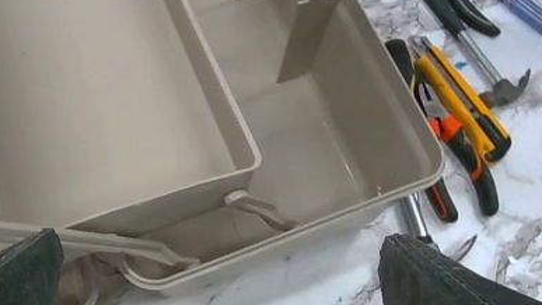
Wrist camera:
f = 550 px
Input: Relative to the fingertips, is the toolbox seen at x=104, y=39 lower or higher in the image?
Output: higher
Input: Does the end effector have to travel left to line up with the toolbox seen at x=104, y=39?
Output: yes
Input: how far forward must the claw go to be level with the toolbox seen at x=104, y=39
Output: 202 mm
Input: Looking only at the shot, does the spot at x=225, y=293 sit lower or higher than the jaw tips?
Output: lower
